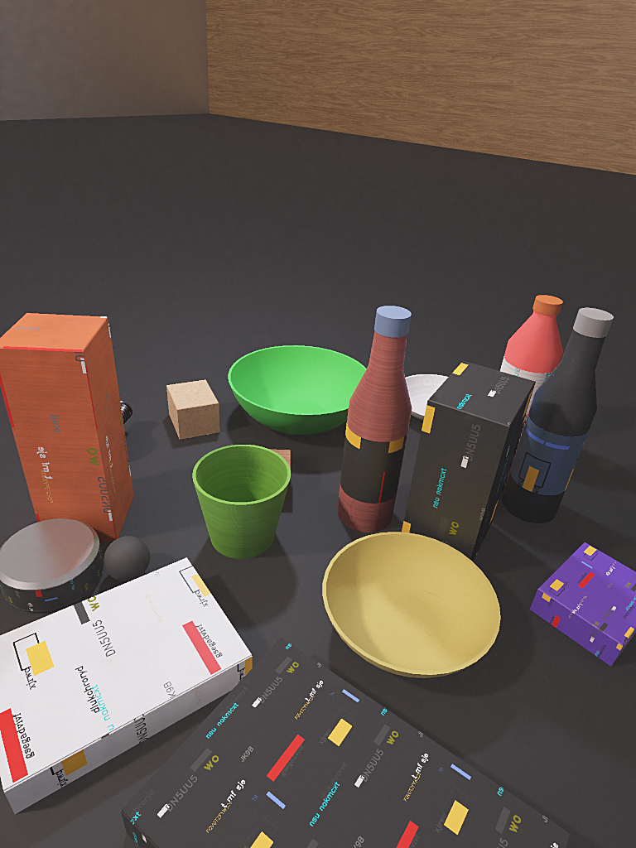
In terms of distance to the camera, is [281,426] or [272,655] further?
[281,426]

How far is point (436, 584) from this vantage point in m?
0.521

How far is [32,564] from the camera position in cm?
47.9

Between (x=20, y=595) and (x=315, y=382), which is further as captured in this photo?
(x=315, y=382)

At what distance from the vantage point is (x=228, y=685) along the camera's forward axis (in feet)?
1.400

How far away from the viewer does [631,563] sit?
22.66 inches

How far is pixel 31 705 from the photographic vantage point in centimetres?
38.3

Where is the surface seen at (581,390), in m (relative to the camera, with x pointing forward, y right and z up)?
(0.537, 0.251, 0.032)

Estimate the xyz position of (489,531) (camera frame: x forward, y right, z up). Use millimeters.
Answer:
(602, 183, -114)

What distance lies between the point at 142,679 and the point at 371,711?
0.541 feet

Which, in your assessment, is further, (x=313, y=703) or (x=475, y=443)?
(x=475, y=443)

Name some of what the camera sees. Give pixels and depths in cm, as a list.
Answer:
- can [50, 564]: 48.0 cm
- bottle [557, 424]: 55.2 cm

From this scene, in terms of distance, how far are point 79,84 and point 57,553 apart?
156.56 inches

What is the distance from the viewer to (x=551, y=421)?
1.818ft

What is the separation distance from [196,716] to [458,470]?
0.932 ft

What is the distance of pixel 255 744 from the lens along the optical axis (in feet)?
1.221

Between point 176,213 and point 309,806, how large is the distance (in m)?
1.641

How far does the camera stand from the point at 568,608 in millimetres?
485
